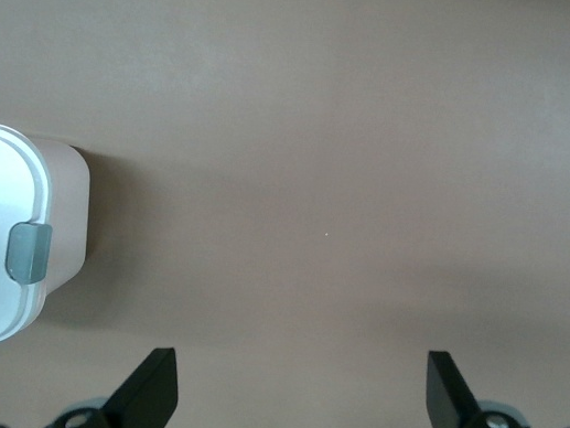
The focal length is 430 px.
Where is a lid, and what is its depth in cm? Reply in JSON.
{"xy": [14, 178], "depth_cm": 44.9}
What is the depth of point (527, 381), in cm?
65.0
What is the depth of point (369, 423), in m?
0.656
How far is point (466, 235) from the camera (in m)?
0.615
